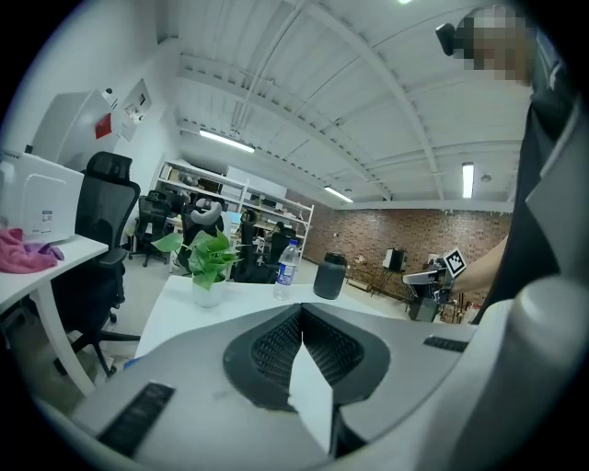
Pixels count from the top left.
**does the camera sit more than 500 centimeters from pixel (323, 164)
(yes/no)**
No.

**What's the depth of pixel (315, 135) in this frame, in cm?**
It's about 211 centimeters away.

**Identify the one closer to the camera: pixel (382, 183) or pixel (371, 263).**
It's pixel (382, 183).

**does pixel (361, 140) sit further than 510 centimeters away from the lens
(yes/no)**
No.

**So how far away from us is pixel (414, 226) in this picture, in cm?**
About 324 centimeters.

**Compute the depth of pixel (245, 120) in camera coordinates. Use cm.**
Maybe 217 centimeters.

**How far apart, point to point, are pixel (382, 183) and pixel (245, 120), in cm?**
Looks like 363 centimeters.

